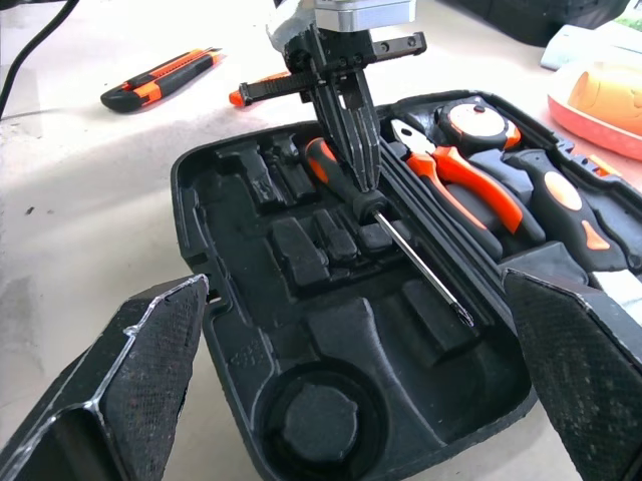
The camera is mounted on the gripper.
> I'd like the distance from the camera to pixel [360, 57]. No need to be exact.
About 238 millimetres.
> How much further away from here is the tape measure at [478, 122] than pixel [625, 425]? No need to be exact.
253 millimetres more distance.
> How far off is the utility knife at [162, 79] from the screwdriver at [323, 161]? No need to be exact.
About 213 millimetres.
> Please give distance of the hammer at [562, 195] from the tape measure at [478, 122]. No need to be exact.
Approximately 91 millimetres.
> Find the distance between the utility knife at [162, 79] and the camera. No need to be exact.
I'd say 385 millimetres.
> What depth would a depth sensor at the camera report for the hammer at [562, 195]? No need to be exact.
Roughly 260 millimetres from the viewpoint.
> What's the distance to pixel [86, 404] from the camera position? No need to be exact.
Looks like 54 millimetres.
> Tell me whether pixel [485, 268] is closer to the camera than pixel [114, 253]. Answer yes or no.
Yes
